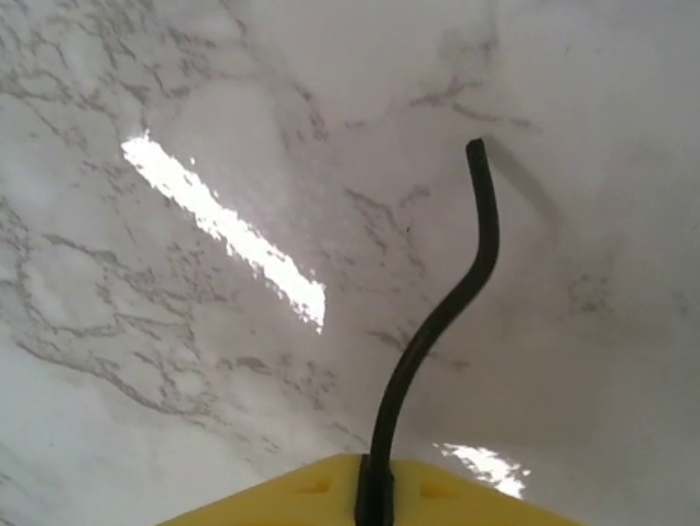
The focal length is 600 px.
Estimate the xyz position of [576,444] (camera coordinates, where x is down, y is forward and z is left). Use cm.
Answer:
(3.1, 9.9, -3.8)

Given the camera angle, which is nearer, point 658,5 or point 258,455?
point 658,5

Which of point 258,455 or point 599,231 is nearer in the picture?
point 599,231

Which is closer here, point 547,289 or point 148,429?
point 547,289

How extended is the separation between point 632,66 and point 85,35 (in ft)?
0.28

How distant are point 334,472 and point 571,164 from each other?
5.6cm

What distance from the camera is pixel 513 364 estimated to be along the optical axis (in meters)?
0.10

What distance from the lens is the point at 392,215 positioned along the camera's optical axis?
9.6 cm

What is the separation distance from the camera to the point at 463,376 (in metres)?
0.10

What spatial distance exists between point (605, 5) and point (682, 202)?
31mm

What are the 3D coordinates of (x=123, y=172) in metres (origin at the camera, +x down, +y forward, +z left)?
(-0.015, 0.103, 0.039)

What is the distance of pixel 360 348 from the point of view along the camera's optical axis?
0.337ft

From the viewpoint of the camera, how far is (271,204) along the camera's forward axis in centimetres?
9.9

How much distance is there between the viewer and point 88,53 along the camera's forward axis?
0.10 m

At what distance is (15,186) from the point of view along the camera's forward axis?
4.27 inches

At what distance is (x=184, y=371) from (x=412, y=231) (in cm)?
5.0

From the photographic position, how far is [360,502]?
0.08 meters

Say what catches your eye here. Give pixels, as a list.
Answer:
- thin black cable (441,320)
